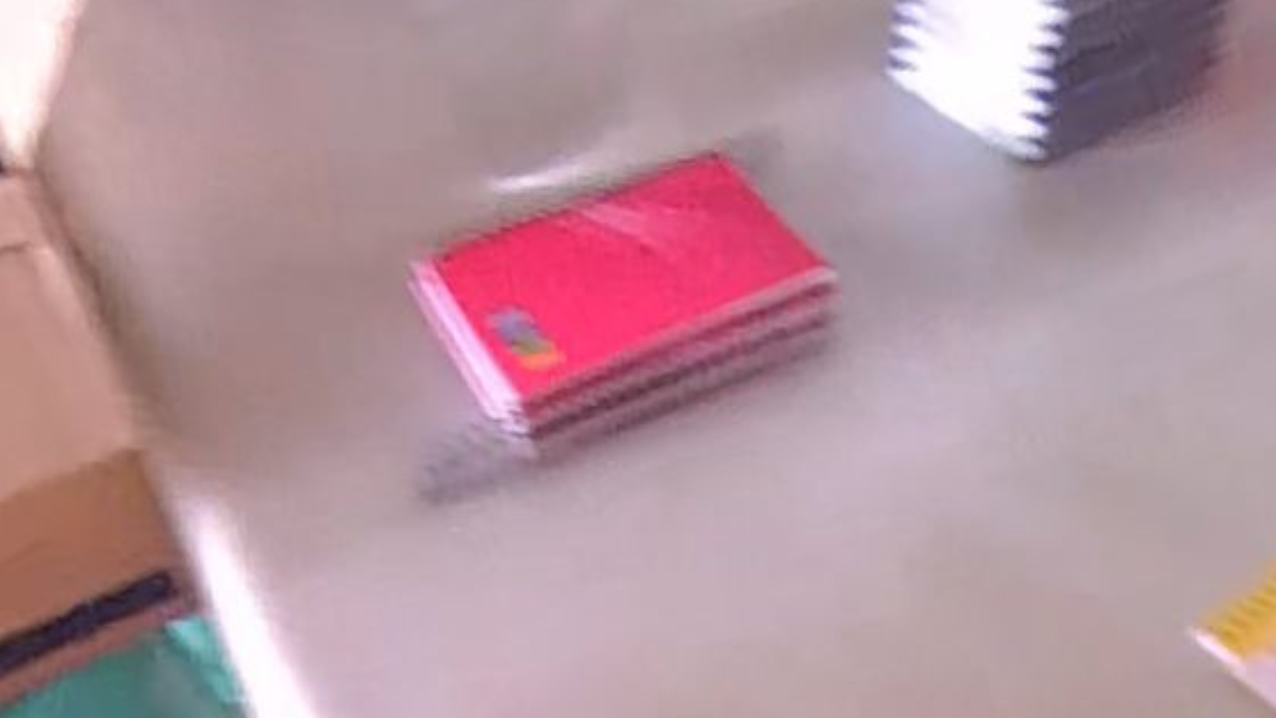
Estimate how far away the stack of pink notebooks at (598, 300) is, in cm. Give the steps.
Edges: (455, 368), (798, 233)
Physical size ≈ 13.9 cm
Size in the image = √((798 − 455)² + (368 − 233)²) = 369 px
Focal length ≈ 1310 px
Depth = focal length × physical size ÷ size in the image = 1310 × 13.9 ÷ 369 = 49.3 cm
